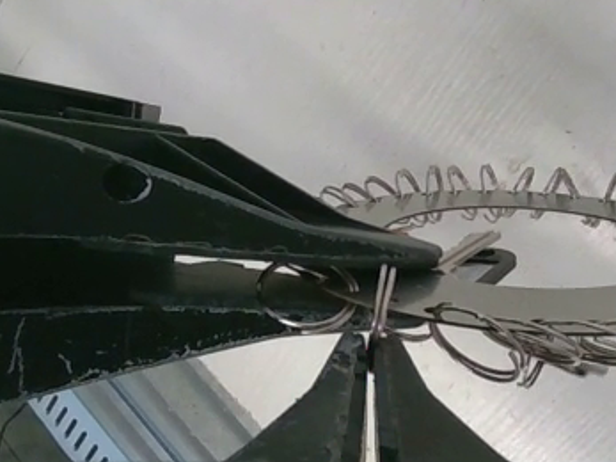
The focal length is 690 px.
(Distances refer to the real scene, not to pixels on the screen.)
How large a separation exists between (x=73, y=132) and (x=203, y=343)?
0.052 m

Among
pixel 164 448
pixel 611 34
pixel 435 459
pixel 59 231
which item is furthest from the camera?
pixel 164 448

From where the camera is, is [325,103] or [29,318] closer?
[29,318]

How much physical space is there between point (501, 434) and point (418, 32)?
203 millimetres

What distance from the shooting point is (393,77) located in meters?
0.354

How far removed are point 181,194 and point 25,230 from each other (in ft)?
0.101

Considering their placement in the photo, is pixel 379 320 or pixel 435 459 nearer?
pixel 435 459

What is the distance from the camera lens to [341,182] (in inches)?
14.49

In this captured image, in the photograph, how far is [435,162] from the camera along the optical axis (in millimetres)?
342

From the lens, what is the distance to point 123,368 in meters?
0.149

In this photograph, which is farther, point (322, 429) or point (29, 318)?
point (29, 318)

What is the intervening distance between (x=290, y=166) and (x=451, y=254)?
209 millimetres

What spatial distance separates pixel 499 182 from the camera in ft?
1.070

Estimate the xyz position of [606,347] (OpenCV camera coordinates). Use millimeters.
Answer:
(67, 26, 147)

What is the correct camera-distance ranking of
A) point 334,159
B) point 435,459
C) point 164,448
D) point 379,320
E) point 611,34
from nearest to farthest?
point 435,459 → point 379,320 → point 611,34 → point 334,159 → point 164,448

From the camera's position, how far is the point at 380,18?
1.171 ft

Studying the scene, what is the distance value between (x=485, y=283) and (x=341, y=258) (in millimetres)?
39

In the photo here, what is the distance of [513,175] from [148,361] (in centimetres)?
22.3

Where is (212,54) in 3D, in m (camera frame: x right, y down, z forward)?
(-0.054, -0.101, 0.408)

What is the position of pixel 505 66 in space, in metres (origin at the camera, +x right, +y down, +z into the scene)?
(0.094, -0.078, 0.325)

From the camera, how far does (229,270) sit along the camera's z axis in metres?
0.177

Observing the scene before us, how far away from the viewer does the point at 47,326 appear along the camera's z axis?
0.139m

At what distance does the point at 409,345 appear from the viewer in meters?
0.350
